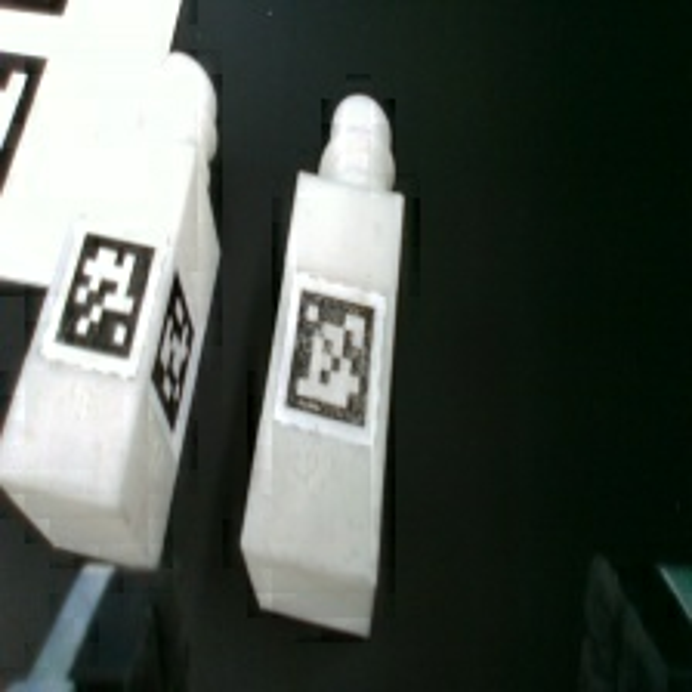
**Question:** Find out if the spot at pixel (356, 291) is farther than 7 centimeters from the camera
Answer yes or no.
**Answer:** yes

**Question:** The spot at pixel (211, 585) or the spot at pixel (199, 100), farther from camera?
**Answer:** the spot at pixel (199, 100)

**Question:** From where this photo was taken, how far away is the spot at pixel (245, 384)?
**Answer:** approx. 15.2 centimeters

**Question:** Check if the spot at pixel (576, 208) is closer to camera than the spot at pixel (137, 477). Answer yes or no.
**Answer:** no

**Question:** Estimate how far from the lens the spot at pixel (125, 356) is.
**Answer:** approx. 11.9 centimeters

